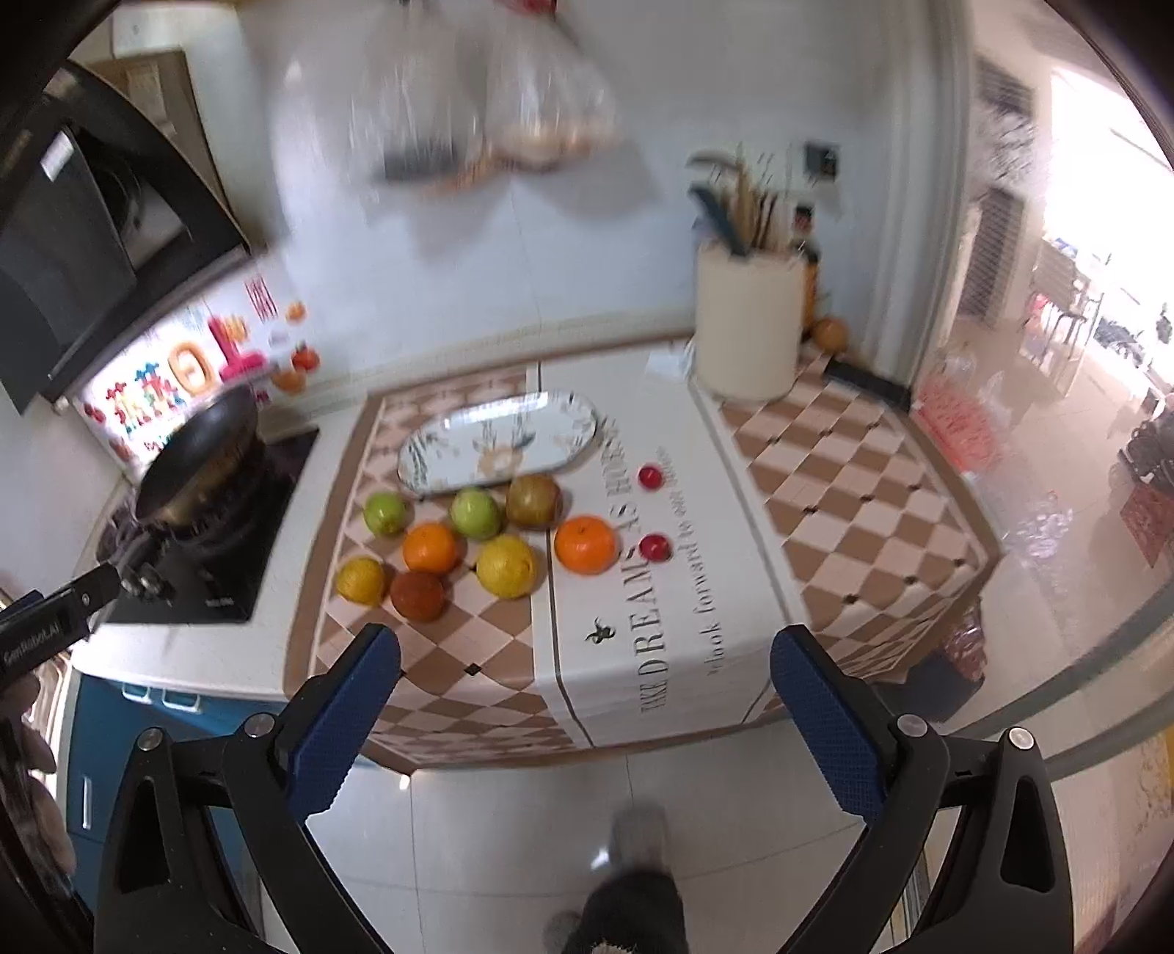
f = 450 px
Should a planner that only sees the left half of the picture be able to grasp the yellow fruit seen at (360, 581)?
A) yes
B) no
A

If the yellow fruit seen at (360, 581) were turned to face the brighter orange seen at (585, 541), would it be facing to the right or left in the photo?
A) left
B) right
B

